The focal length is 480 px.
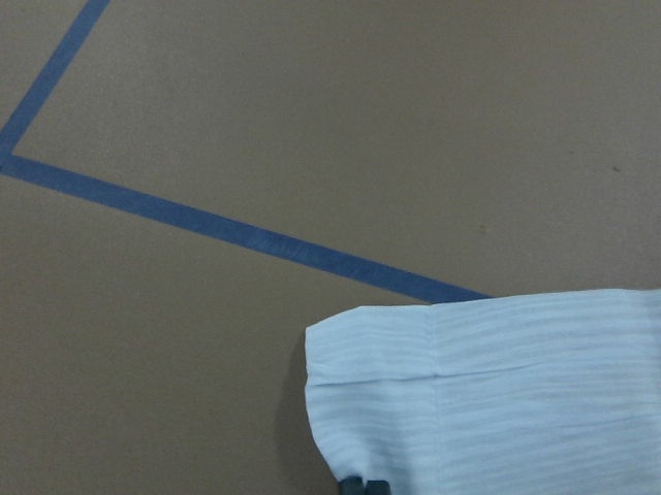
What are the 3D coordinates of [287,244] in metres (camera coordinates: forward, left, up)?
(0.193, 0.017, 0.002)

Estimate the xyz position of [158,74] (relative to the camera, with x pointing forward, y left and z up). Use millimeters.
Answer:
(222, 80, 81)

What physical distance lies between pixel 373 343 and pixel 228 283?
6.0 centimetres

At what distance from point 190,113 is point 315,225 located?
0.078 meters

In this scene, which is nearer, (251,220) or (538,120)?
(251,220)

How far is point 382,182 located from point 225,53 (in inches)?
3.90

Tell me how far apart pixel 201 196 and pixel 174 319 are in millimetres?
52

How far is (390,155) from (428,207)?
2.9cm

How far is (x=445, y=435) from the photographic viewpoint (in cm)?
16.7

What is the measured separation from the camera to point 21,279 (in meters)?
0.184

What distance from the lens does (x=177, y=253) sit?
0.625ft

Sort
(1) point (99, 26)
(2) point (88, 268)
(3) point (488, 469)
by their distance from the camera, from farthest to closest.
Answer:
1. (1) point (99, 26)
2. (2) point (88, 268)
3. (3) point (488, 469)

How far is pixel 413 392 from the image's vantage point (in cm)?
17.1

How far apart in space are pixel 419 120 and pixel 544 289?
0.299 feet

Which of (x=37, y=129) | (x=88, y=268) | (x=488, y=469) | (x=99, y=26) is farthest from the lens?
(x=99, y=26)

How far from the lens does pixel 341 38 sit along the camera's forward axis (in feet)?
0.766

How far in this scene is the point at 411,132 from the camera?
0.707 feet

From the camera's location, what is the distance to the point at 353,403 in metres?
0.169

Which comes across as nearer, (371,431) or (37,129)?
(371,431)

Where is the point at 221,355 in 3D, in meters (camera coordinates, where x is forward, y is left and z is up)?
(0.177, 0.040, -0.039)

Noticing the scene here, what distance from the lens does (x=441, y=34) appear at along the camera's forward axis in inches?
9.33

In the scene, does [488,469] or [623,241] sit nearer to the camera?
[488,469]

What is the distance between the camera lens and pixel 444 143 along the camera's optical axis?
0.702 ft
